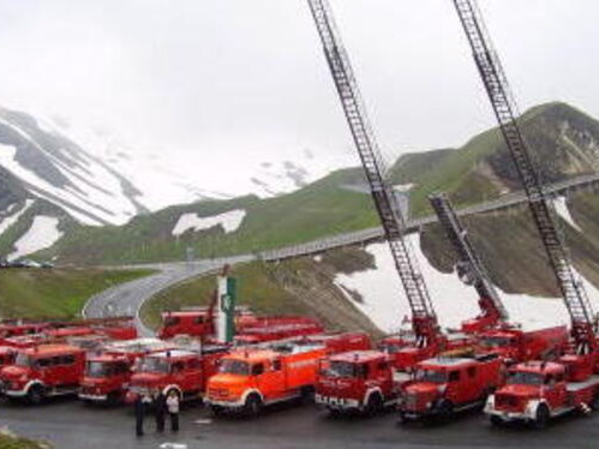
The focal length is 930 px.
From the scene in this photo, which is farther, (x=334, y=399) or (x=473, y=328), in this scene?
(x=473, y=328)

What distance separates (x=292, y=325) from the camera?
178 ft

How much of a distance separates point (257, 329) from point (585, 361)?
20634 millimetres

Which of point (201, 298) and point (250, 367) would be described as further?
point (201, 298)

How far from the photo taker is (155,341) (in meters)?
45.3

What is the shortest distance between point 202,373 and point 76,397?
6.80 m

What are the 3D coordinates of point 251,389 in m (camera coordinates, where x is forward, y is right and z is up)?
(37.19, -1.91, -6.58)

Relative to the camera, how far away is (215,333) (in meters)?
54.6

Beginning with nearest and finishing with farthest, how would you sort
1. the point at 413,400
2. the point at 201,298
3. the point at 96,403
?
the point at 413,400 → the point at 96,403 → the point at 201,298

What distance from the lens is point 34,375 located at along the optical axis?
4118cm

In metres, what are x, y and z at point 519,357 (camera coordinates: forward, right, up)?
(46.12, 10.91, -6.59)

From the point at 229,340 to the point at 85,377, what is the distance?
959 cm

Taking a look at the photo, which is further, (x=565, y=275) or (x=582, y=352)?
(x=565, y=275)

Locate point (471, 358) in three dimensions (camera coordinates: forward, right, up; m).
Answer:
(38.90, 7.19, -5.60)

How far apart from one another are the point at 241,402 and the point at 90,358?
8.22m

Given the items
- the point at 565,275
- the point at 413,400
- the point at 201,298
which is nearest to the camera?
the point at 413,400

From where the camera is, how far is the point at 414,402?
114ft

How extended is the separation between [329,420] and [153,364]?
799 centimetres

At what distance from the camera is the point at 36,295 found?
72.4 m

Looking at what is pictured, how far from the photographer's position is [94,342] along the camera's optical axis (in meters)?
46.4

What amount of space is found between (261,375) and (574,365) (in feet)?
42.5

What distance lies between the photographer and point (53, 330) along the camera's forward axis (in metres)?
51.1

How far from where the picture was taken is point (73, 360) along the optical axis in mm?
43003
